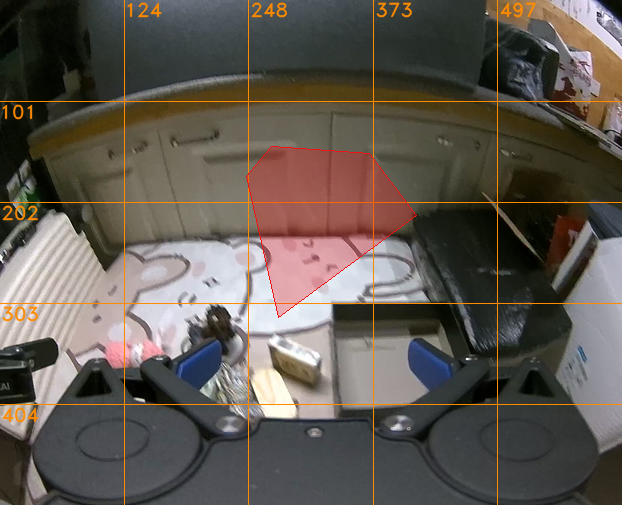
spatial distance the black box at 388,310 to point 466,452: 44.1 centimeters
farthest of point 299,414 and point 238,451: point 299,414
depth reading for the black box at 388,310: 47.3 centimeters
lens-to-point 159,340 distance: 40.0 centimeters
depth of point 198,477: 3.8 centimeters
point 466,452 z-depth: 4.3 centimeters
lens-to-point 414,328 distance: 49.0 centimeters
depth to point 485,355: 34.7 centimeters
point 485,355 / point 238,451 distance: 40.0 centimeters
